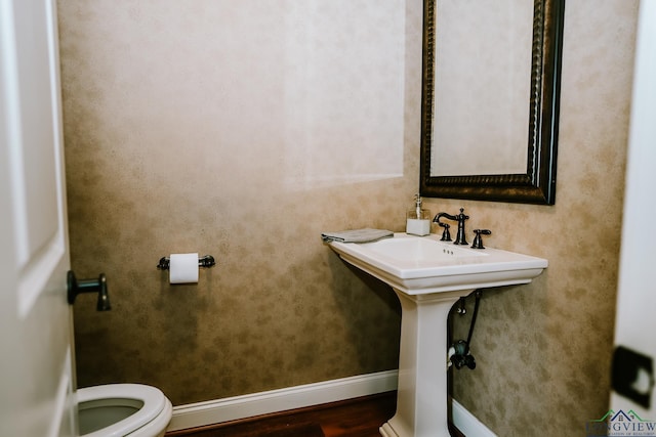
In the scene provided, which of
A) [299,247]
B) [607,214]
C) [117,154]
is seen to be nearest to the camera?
[607,214]

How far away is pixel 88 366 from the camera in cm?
161

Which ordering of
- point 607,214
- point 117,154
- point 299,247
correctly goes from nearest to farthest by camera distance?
1. point 607,214
2. point 117,154
3. point 299,247

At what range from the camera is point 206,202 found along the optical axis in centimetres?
170

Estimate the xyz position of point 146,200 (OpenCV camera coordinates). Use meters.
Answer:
(-0.78, -0.08, 1.62)

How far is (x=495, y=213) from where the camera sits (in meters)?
1.55

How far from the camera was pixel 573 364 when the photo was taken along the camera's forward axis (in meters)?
1.25

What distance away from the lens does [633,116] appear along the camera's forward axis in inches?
13.3

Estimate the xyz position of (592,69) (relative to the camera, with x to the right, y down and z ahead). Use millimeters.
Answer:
(820, -463, 1165)

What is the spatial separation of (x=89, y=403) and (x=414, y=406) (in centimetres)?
121

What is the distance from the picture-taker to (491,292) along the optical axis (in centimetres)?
160

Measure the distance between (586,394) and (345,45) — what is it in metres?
1.72

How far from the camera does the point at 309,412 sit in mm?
1894

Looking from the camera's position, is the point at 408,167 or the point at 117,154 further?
the point at 408,167

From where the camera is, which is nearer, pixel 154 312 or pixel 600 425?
pixel 600 425

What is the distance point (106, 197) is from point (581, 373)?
1.88m

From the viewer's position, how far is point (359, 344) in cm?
201

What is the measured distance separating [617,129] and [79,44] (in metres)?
1.93

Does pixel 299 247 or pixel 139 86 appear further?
pixel 299 247

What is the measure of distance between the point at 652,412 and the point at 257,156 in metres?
1.62

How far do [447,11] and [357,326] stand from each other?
1.63 meters

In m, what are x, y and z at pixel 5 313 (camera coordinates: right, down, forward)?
(-0.25, 0.07, 0.29)

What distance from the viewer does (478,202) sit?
1.65 m
